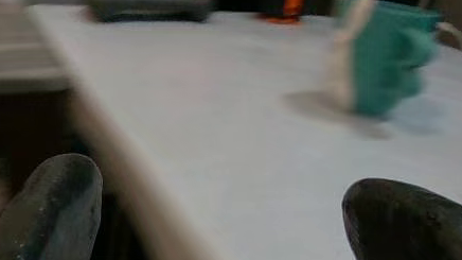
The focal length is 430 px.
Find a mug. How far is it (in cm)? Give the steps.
Pixel: (385, 40)
Edge pixels: (333, 46), (418, 68)
Size in pixels = √((418 - 333)² + (68 - 46)²) = 88 px
Real size ≈ 7.2 cm
Distance from the camera = focal length × real size / size in pixels = 430 × 7.2 / 88 = 35.2 cm
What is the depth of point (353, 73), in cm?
36.8
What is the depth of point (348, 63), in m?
0.37
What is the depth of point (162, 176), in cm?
26.2
